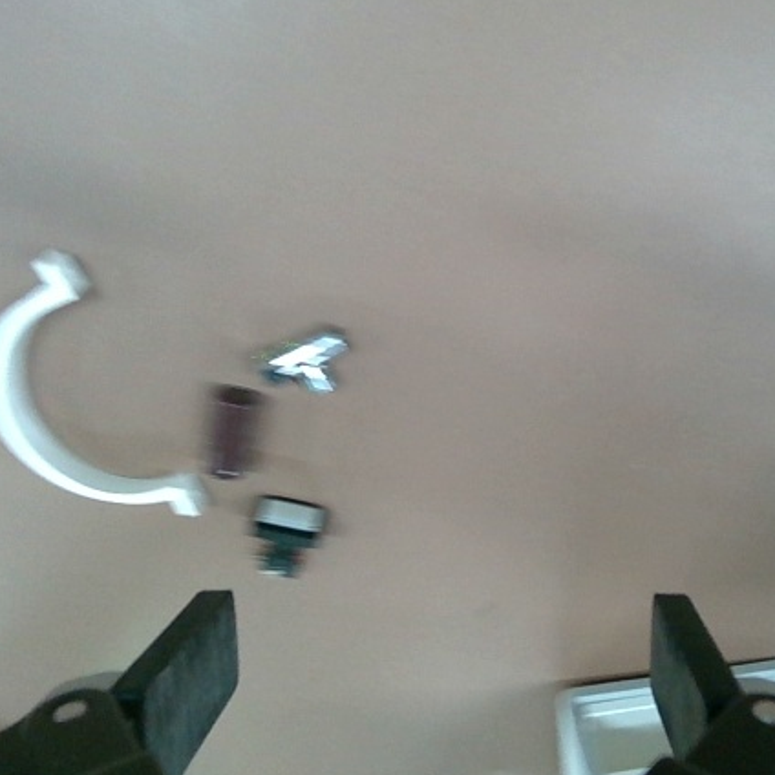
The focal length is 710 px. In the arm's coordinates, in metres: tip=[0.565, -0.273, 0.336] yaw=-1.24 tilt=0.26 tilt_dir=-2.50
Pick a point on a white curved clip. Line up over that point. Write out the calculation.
White curved clip: at (4, 393)
Spot straight below the gripper: (431, 294)
Error right in the picture ~ -0.288 m
Error up in the picture ~ -0.054 m
Picture right, in the arm's axes = (cos(yaw), sin(yaw)) = (cos(-1.24), sin(-1.24)) = (0.325, -0.946)
Picture up, in the arm's axes = (-sin(yaw), cos(yaw)) = (0.946, 0.325)
Move = error right * picture right + error up * picture up = -0.288 * (0.325, -0.946) + (-0.054) * (0.946, 0.325) = (-0.145, 0.255) m
Target = tip + move = (0.565, -0.273) + (-0.145, 0.255) = (0.420, -0.018) m
Length of the move = sqrt((-0.145)**2 + 0.255**2) = 0.293 m
Lined up already (within 0.02 m)? 0.293 >= 0.02, so no
